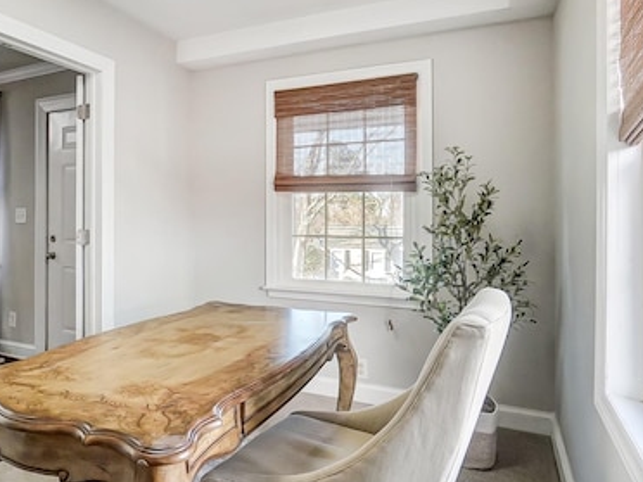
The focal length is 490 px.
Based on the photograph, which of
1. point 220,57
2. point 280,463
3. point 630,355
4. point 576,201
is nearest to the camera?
point 280,463

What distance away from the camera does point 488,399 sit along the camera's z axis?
2.62 metres

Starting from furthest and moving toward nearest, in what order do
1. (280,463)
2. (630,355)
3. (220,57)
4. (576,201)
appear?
(220,57) → (576,201) → (630,355) → (280,463)

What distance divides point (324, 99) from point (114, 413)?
2.70m

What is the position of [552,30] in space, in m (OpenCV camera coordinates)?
(1.23, -1.16, 2.91)

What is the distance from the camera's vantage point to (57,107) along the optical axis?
3.68m

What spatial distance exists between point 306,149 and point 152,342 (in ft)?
6.80

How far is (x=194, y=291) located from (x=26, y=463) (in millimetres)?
2698

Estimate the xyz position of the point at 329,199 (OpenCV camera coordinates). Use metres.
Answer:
(0.03, -0.28, 3.40)

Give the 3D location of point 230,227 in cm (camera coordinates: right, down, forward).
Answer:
(-70, -10, 357)

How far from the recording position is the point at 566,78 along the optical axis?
2.42m

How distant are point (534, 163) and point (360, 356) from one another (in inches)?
61.2

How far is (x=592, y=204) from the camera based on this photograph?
5.91 ft

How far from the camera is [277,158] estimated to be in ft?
11.3

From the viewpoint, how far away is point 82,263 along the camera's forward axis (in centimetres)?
279

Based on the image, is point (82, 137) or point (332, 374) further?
point (332, 374)

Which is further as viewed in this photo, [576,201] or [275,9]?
[275,9]

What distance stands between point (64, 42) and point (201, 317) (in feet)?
5.59

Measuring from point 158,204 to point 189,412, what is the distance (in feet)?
8.18

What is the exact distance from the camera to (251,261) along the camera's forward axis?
351 cm

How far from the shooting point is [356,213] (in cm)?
333

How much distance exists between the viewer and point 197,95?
3.63m

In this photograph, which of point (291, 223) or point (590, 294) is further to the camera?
point (291, 223)
